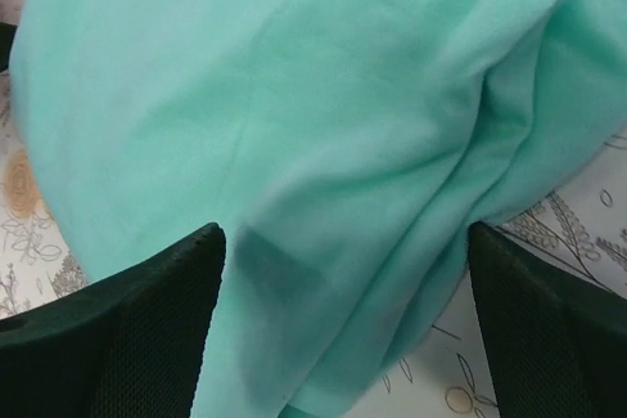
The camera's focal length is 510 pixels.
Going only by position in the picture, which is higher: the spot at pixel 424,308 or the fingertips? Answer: The fingertips.
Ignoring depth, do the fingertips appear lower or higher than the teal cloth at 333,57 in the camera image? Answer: Lower.
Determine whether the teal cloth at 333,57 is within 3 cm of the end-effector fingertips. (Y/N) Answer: N.
